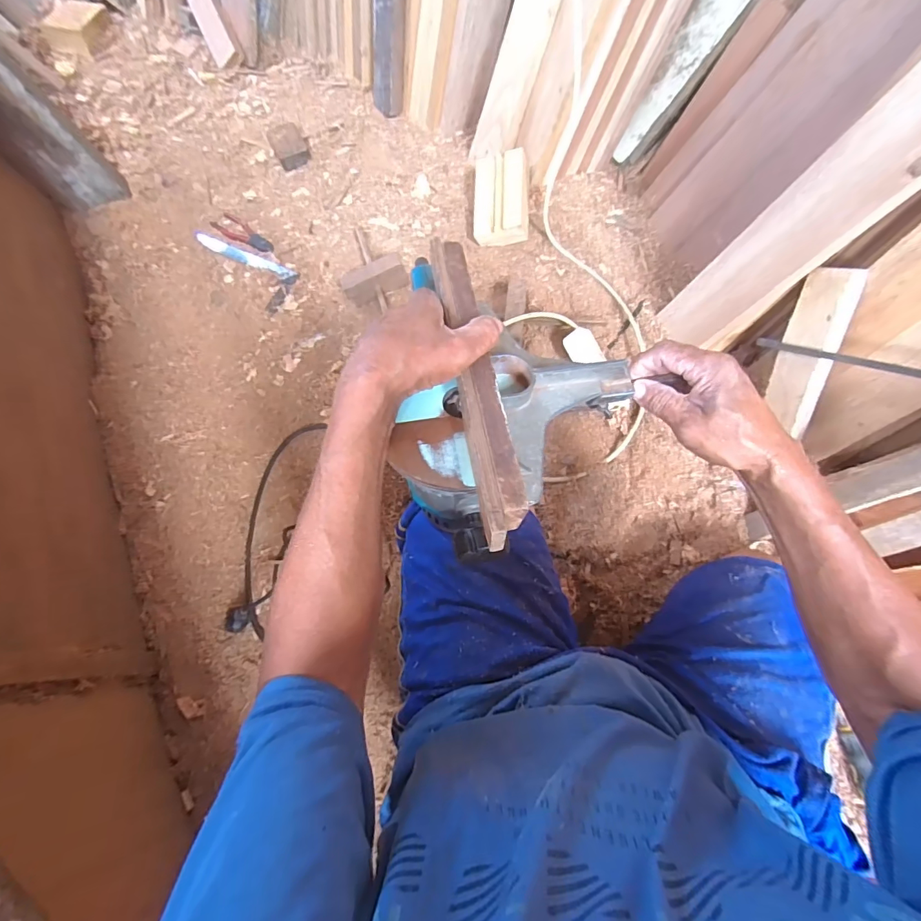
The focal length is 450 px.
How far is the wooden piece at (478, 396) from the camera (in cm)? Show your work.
Edge pixels: (445, 241), (505, 545)
Actual size ≈ 24.8 cm
Size in pixels = √((505 − 445)² + (545 − 241)²) = 310 px
Distance = focal length × actual size / size in pixels = 450 × 24.8 / 310 = 36.0 cm
